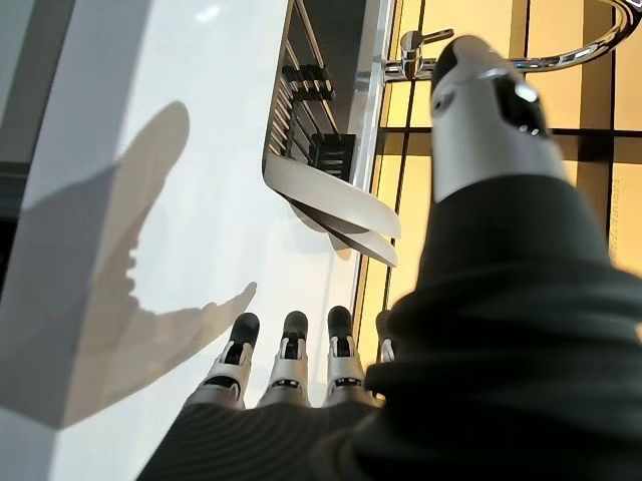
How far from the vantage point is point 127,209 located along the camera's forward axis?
0.390 ft

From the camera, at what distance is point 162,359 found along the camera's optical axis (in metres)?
0.15

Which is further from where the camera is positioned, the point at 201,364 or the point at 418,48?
the point at 418,48

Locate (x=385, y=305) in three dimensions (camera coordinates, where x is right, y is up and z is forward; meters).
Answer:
(0.139, -0.124, 0.640)

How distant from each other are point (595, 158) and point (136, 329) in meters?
0.80

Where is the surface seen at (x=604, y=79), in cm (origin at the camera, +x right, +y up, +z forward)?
(55.9, 32.5, 59.7)

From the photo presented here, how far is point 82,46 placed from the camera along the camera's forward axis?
97 mm

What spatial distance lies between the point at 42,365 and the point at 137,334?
0.119 ft

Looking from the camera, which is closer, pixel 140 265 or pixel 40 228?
pixel 40 228

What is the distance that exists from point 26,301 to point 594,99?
2.819 ft

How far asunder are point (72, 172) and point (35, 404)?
0.241 ft

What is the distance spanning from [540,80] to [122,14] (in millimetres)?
781

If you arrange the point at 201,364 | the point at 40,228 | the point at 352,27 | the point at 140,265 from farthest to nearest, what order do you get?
the point at 352,27 → the point at 201,364 → the point at 140,265 → the point at 40,228

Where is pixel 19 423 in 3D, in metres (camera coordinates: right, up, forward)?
(-0.090, -0.053, 0.091)

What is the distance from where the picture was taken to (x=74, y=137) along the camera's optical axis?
0.10m

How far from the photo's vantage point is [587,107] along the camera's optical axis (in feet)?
1.97

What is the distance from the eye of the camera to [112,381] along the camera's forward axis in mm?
123

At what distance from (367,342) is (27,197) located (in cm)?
62.3

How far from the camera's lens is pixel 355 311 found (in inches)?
25.68

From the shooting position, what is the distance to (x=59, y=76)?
0.09 m

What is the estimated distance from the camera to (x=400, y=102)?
68.1 cm

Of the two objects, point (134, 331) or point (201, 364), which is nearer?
point (134, 331)

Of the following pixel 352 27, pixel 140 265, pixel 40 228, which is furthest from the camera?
pixel 352 27
